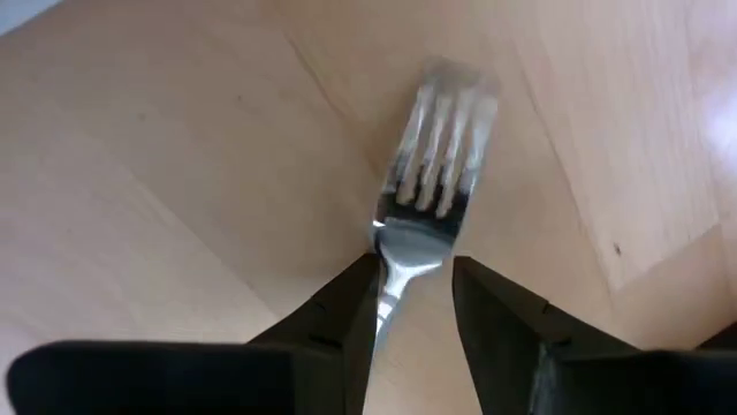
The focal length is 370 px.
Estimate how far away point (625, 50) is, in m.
0.102
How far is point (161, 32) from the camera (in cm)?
7.6
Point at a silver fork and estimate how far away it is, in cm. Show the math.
Pixel: (418, 223)
Edge pixels: (376, 334), (470, 69)
Size in pixels = √((470 - 376)² + (334 - 69)²) = 281 px
Real size ≈ 8.2 cm
Distance = focal length · real size / size in pixels = 370 · 8.2 / 281 = 10.8 cm
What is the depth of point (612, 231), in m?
0.126
